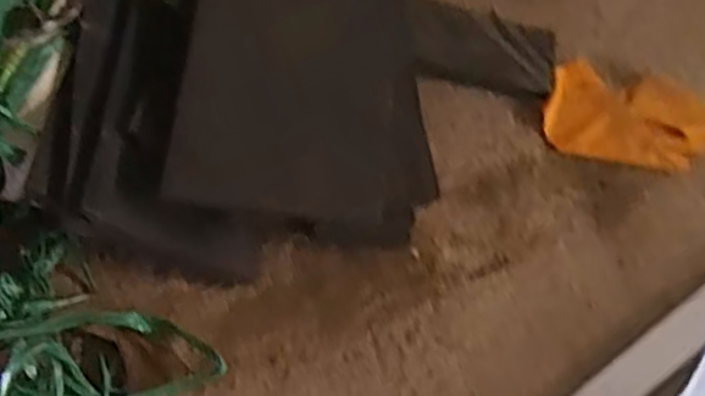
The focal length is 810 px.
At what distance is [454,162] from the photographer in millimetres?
911

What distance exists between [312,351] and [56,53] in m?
0.381

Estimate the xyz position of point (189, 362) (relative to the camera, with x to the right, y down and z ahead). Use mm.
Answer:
(-152, 154, 738)

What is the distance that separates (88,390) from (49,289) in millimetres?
109

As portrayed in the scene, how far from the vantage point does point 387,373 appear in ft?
2.571

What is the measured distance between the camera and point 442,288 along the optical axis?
0.833 meters

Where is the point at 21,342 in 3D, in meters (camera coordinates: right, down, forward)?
(-0.284, 0.126, 0.656)

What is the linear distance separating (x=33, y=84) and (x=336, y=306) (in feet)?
1.204

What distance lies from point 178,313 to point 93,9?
1.076 feet

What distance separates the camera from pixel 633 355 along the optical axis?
80.6 centimetres

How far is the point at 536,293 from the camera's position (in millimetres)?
860

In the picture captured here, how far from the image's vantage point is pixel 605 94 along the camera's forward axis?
39.23 inches

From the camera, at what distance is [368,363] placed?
2.576ft

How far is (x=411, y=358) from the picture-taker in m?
0.793

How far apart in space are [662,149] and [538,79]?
0.148 m

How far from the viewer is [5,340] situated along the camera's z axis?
0.677 metres

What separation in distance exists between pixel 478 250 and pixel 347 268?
137mm

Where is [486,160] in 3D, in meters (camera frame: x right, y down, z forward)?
(0.136, -0.040, 0.924)
